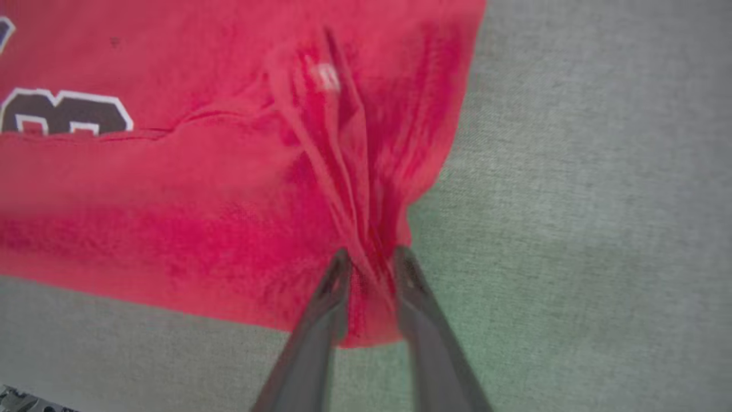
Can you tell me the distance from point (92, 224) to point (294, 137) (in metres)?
0.102

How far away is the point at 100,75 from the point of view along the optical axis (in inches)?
4.71

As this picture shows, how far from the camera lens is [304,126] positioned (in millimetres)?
105

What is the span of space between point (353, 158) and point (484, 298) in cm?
7.9

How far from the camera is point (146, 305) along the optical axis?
13.5 centimetres

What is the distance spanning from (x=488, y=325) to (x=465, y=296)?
0.016m

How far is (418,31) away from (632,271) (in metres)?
0.126

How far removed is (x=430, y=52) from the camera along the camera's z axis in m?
0.102

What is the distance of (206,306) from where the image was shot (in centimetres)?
12.7

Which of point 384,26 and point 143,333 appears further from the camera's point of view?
point 143,333

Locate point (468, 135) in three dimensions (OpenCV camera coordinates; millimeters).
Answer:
(42, -28, 115)

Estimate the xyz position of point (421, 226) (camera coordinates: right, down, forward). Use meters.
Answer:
(0.024, 0.009, 0.118)

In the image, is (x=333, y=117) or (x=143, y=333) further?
(x=143, y=333)

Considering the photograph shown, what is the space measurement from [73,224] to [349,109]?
0.135 metres

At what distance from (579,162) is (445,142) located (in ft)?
0.179

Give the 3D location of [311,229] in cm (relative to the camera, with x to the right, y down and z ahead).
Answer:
(-2.1, 1.0, 11.3)

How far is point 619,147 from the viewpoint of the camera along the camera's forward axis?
0.360ft

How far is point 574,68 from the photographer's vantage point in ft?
0.367

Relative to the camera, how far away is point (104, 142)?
0.395 ft

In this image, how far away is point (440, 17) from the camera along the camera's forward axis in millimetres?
102
